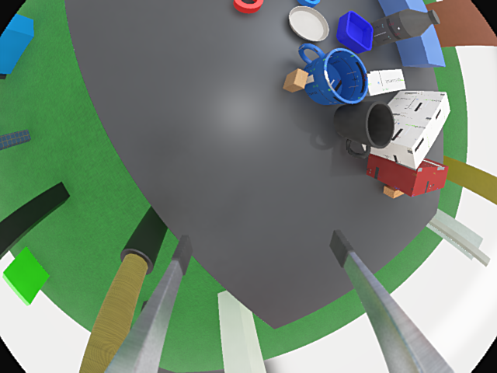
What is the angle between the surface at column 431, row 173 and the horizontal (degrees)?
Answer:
0
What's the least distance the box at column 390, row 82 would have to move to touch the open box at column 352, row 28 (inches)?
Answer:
1.9
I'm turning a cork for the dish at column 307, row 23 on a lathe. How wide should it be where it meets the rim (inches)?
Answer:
3.3
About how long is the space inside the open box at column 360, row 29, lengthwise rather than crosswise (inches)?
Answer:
3.0
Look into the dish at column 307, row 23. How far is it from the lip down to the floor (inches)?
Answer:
0.5
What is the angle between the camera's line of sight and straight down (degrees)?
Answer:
23
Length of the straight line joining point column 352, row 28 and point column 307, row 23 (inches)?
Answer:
4.9
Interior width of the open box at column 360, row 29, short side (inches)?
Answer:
2.6
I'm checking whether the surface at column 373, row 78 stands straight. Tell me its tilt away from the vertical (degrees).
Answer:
90
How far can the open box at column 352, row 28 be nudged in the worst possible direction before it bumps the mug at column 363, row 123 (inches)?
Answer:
5.2
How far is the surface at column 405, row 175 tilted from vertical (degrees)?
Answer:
0
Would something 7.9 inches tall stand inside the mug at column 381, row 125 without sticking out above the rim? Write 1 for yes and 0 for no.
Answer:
0
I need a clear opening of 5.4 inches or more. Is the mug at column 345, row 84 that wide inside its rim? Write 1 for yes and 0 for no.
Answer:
0
